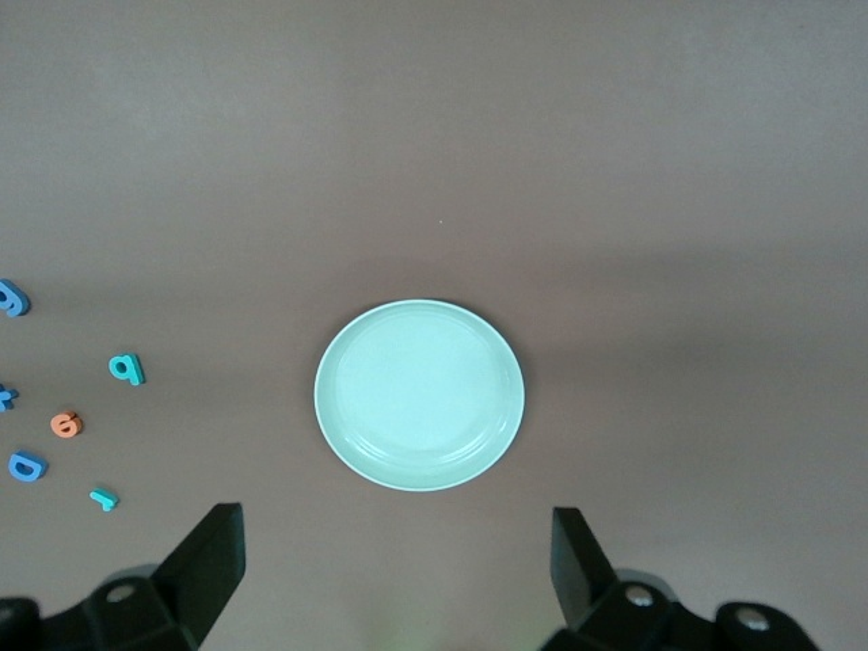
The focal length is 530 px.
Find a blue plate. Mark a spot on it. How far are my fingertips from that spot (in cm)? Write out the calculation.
Where the fingertips would meet: pixel (402, 518), depth ≈ 16.4 cm
Blue plate: pixel (421, 387), depth ≈ 51.5 cm
Forward = object depth - fingertip depth = 51.5 - 16.4 = 35.1 cm
Right of the fingertips ≈ -0.5 cm
Down from the fingertips ≈ -0.1 cm
Straight-line distance = √(forward² + right² + down²) = √(35.1² + (-0.5)² + (-0.1)²) = 35.1 cm
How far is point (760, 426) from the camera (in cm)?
53.0
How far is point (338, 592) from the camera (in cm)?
59.7
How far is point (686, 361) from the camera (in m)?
0.51
